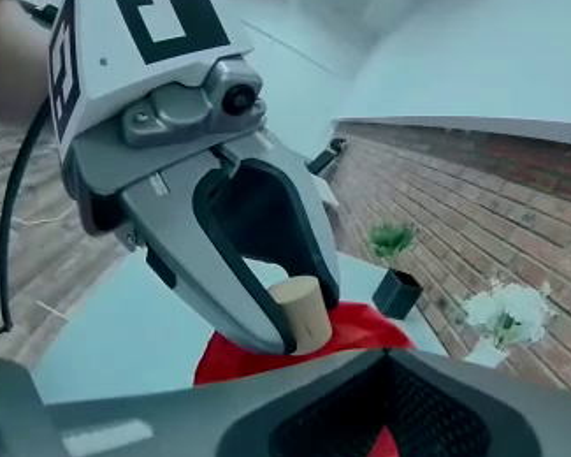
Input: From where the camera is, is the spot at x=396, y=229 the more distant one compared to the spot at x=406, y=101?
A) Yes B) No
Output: B
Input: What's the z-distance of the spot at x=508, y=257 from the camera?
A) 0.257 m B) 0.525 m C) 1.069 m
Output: B
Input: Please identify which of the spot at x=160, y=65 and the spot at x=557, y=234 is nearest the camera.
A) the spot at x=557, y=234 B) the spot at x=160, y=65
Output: B
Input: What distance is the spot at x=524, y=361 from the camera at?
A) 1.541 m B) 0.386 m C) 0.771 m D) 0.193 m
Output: B
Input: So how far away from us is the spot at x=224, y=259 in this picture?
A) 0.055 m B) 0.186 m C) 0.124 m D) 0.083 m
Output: C
